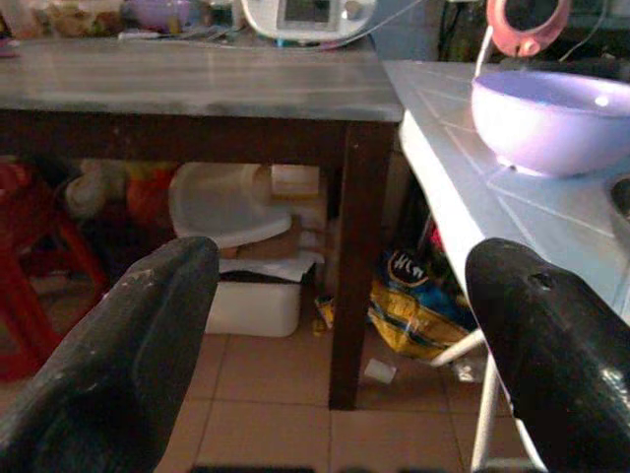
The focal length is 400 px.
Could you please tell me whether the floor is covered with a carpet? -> No, the floor is tiled.
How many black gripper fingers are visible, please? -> Two gripper fingers.
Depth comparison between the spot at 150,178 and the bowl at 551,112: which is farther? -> the spot at 150,178
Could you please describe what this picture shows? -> Two black gripper fingers are in front of a dark-framed table and a tiled counter holding a purple bowl, with containers, bags and a red plastic stool below.
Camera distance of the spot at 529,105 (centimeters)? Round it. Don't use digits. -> twenty-eight centimetres
